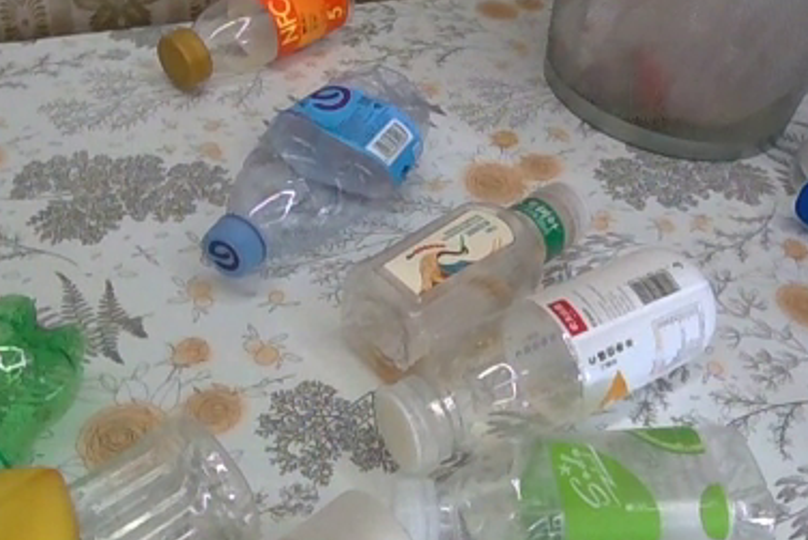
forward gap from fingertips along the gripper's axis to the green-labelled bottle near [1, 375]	207 millimetres
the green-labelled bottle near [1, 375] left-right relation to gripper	Left
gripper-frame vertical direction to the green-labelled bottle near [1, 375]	Down
